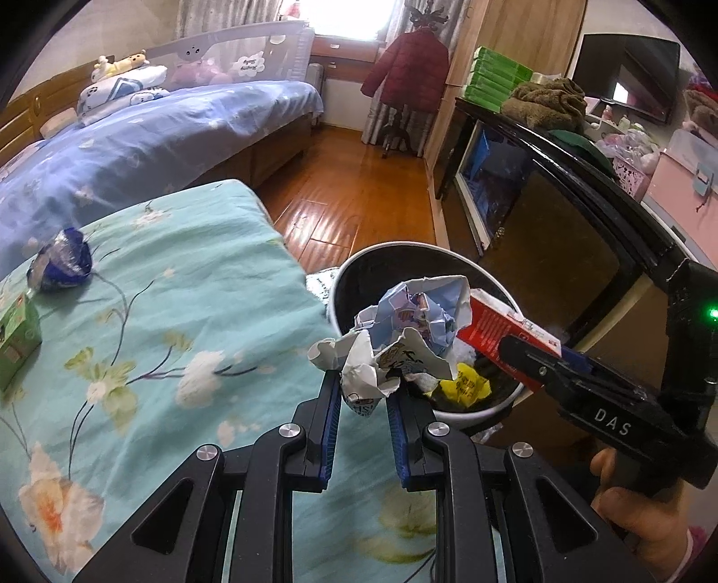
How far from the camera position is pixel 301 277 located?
0.221m

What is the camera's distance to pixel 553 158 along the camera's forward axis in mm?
367

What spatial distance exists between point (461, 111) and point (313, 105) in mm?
828

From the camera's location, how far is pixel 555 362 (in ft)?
0.434

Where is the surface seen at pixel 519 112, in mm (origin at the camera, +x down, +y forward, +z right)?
(-693, 691, 553)

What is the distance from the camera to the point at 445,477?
0.201 ft

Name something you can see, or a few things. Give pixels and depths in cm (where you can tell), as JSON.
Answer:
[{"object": "red jacket", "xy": [409, 72], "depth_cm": 136.9}, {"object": "crumpled paper wad", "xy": [404, 332], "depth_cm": 9.8}, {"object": "round trash bin", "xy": [386, 251], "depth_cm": 28.1}, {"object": "yellow wrapper", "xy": [467, 384], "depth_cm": 23.3}, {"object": "blue foil wrapper", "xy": [61, 260]}, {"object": "green box", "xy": [16, 341]}]

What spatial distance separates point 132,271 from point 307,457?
0.231 m

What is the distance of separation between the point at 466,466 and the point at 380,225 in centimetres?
122.5

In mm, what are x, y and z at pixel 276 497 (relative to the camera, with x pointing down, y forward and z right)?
(43, 52, -20)

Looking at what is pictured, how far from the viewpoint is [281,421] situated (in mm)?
143

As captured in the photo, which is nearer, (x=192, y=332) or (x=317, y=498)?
(x=317, y=498)

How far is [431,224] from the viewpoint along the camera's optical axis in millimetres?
1325

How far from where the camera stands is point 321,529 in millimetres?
108

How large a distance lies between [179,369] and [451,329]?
15.7cm

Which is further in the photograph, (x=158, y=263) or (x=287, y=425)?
(x=158, y=263)

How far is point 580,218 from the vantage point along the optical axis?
307mm

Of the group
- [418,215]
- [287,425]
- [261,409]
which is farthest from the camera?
[418,215]
